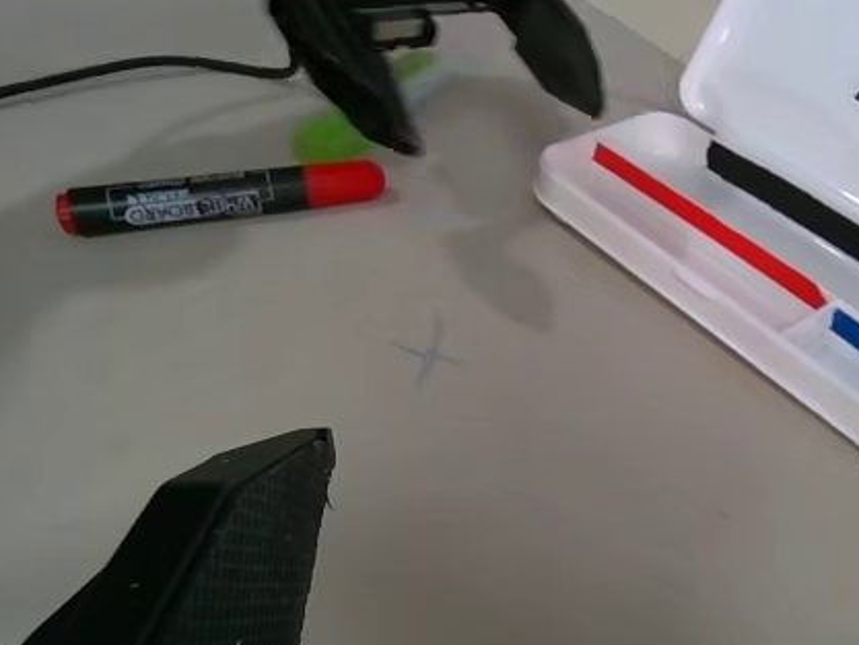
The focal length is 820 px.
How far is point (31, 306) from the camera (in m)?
0.281
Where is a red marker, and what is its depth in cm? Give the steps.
Location: (89, 213)
Edges: (56, 215), (384, 179)
Size in pixels = √((384 − 56)² + (215 − 179)²) = 330 px
Actual size ≈ 12.0 cm
Depth = focal length × actual size / size in pixels = 820 × 12.0 / 330 = 29.8 cm
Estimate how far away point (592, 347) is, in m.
0.292
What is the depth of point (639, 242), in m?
0.318
